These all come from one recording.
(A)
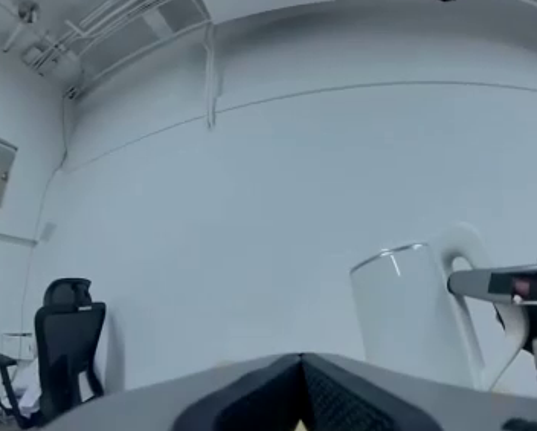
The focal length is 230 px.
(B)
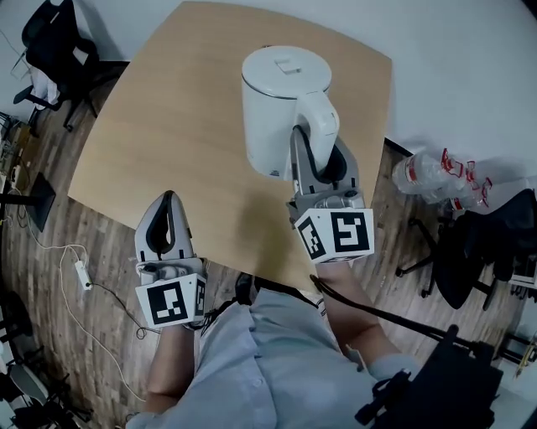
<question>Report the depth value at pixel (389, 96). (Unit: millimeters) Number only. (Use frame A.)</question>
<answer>1039</answer>
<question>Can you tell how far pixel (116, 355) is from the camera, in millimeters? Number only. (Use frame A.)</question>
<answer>1101</answer>
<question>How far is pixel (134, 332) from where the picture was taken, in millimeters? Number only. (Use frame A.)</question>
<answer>1097</answer>
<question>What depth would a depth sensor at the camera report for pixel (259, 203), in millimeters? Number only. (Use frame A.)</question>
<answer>1070</answer>
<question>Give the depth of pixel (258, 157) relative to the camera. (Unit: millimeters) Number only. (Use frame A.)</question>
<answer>1144</answer>
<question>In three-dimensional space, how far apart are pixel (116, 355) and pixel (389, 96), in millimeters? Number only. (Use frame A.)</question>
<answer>2077</answer>
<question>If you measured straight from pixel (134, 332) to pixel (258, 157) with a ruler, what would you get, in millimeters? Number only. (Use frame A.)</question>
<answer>1140</answer>
